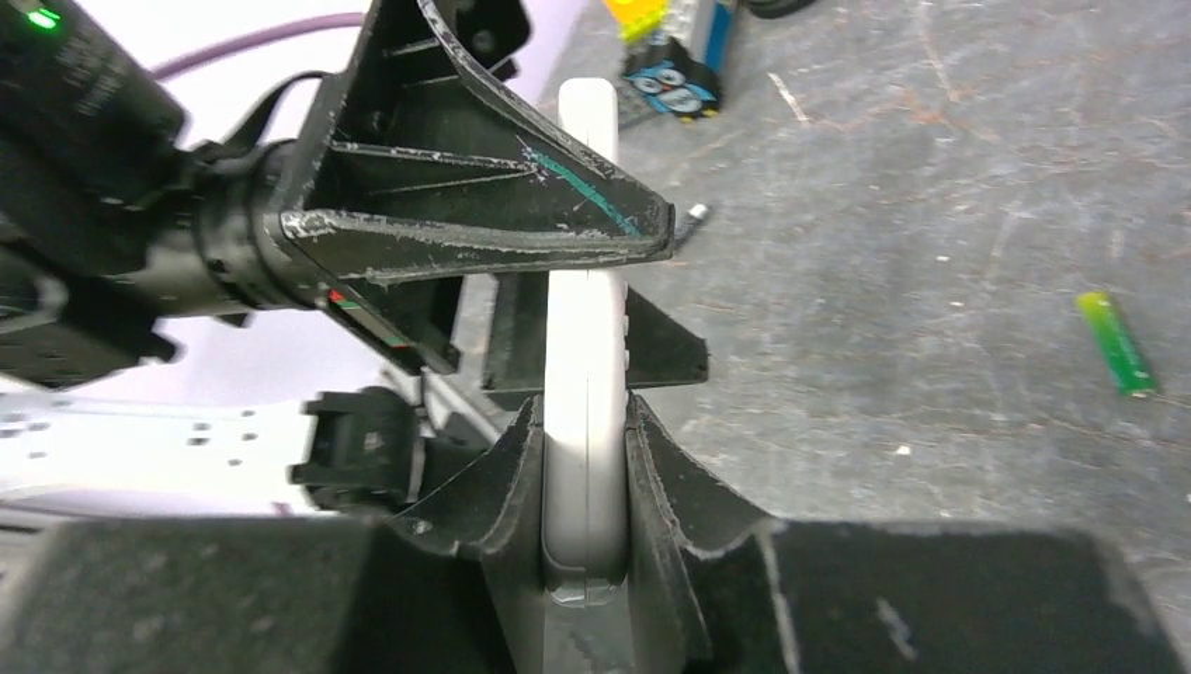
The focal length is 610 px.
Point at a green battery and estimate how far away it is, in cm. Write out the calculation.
Pixel: (1117, 341)
Endpoints: (1092, 292), (1143, 397)
Span in pixels = sqrt((1143 - 1092)^2 + (397 - 292)^2) = 117 px
Physical span ≈ 4.4 cm
Distance from the camera = focal length * physical span / span in pixels = 610 * 4.4 / 117 = 22.9 cm
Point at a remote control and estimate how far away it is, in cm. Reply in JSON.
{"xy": [583, 423], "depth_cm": 12.1}
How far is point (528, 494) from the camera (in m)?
0.09
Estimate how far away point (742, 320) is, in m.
0.37
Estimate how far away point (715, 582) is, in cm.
4.2
